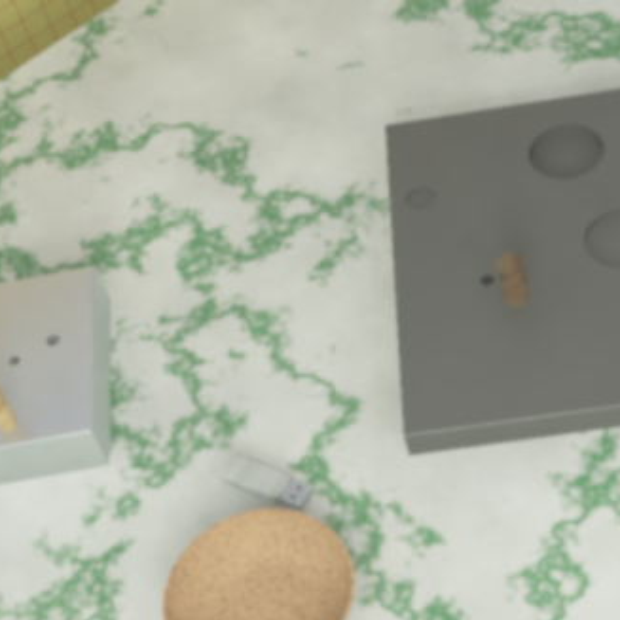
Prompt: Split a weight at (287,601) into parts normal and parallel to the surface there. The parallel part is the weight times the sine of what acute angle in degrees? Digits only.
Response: 0

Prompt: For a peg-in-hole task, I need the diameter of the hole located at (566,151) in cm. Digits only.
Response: 4

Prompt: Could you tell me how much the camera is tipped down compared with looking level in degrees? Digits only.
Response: 49

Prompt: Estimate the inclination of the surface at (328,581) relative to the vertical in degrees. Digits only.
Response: 50

